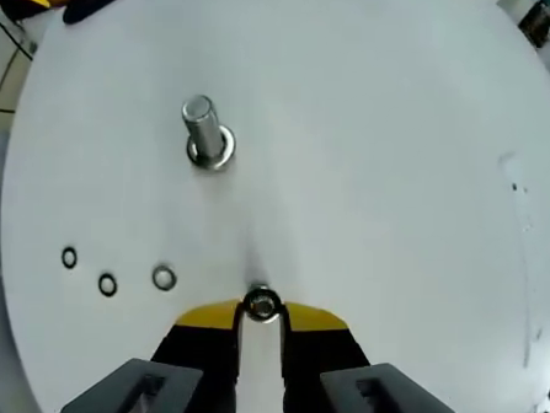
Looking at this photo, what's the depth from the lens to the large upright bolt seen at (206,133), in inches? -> 5.6 in.
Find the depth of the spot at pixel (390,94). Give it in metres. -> 0.226 m.
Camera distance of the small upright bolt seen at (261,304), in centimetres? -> 12.3 cm.
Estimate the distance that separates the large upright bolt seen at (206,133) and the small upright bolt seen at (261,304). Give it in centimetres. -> 9.9 cm.
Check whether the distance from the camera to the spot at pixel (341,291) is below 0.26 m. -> Yes.
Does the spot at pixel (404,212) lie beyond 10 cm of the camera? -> Yes.
